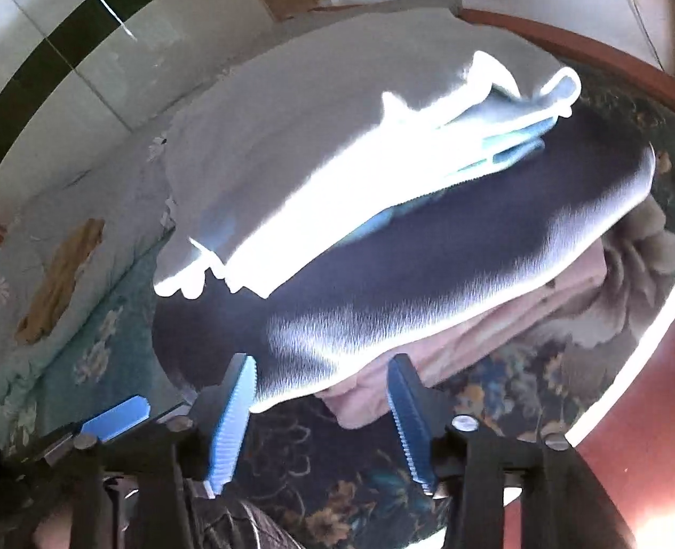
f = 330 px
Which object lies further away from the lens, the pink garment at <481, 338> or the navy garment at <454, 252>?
The pink garment.

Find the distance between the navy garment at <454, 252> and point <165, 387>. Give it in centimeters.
44.9 cm.

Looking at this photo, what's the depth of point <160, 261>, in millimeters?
163 mm.

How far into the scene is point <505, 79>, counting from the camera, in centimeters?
10.6 cm.

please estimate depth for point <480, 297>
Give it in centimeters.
15.6 cm.

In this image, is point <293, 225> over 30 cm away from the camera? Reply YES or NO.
NO.

